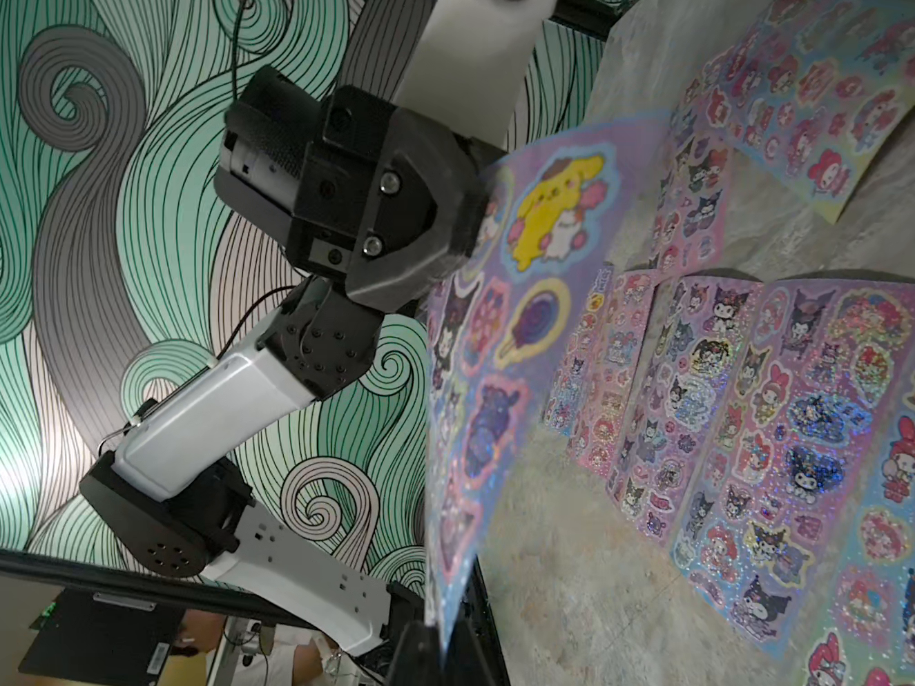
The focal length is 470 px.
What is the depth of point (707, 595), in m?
0.26
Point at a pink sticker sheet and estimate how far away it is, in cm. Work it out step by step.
Pixel: (826, 352)
Opposite edges: (723, 614), (851, 281)
Size in pixels = √((851 - 723)² + (614 - 281)²) = 357 px
True size ≈ 16.5 cm
Distance from the camera = focal length × true size / size in pixels = 470 × 16.5 / 357 = 21.7 cm
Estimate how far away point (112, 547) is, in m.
0.84
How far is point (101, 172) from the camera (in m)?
0.68
